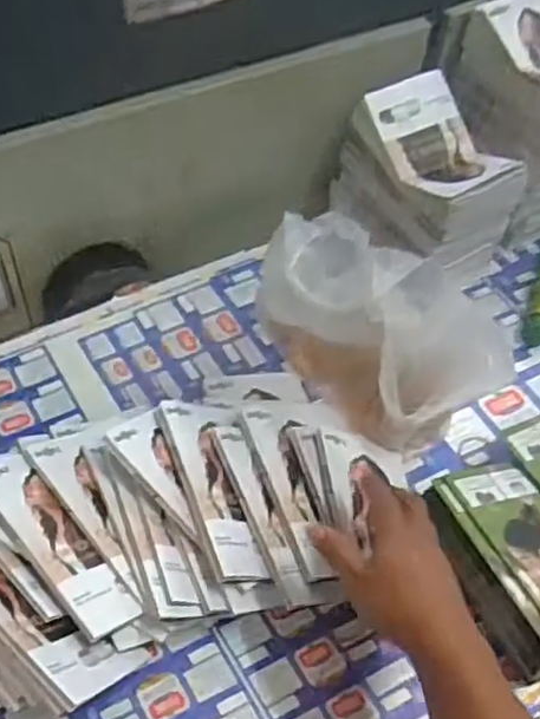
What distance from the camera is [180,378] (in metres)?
0.789

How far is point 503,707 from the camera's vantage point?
1.394 ft

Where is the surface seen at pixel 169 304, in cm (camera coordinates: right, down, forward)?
(-11.1, -5.1, 85.8)

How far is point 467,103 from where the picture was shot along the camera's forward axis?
0.976 meters

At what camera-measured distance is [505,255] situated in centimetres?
96.1

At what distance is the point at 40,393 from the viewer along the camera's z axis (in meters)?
0.765

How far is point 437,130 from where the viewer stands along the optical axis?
0.921 meters

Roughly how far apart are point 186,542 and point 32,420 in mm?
232

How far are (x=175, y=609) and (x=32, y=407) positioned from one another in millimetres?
288

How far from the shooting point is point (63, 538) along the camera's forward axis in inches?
23.16

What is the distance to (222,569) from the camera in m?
0.572

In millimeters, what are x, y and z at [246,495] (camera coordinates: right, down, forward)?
(-21, 119, 638)

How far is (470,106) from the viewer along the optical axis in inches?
38.37

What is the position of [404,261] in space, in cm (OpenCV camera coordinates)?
(10.1, -6.6, 61.6)
